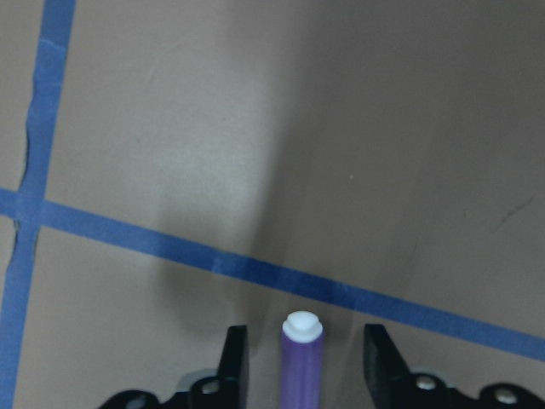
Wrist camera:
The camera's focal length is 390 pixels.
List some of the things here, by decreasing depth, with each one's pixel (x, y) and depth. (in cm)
- purple marker: [302, 335]; 14.7 cm
- blue tape: [60, 217]; 14.7 cm
- blue tape: [25, 207]; 14.5 cm

